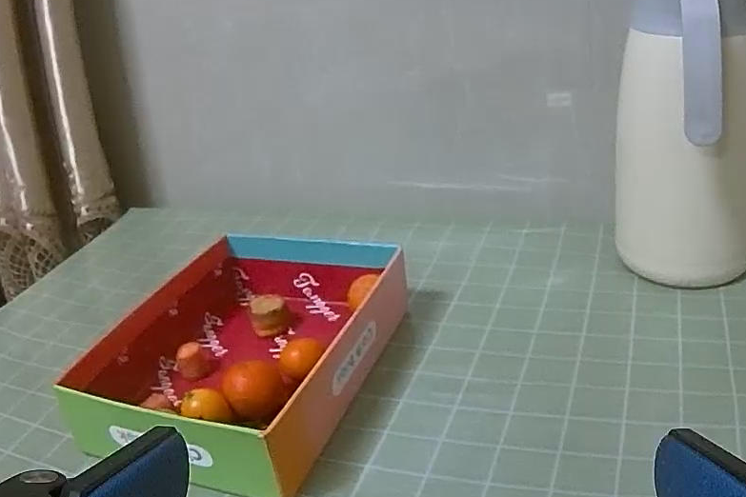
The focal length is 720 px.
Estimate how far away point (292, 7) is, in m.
0.736
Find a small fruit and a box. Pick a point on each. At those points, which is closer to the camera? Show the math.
Small fruit: pixel (252, 385), depth: about 45.1 cm
Box: pixel (199, 303), depth: about 56.9 cm
Compare the depths: 45.1 < 56.9
Closer: small fruit
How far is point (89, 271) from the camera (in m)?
0.705
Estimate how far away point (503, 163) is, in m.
0.736
